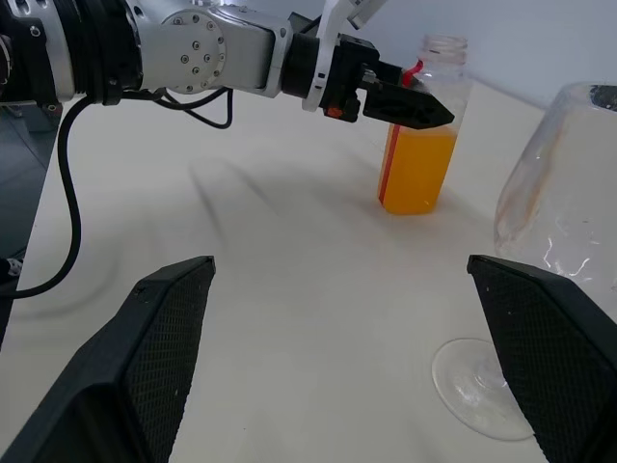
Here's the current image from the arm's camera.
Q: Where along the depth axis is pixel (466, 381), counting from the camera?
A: 23.9 cm
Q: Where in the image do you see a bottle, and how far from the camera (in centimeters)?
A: (422, 145), 32.7 cm
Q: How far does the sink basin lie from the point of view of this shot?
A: I can't spot any sink basin.
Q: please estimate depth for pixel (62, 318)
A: 25.9 cm
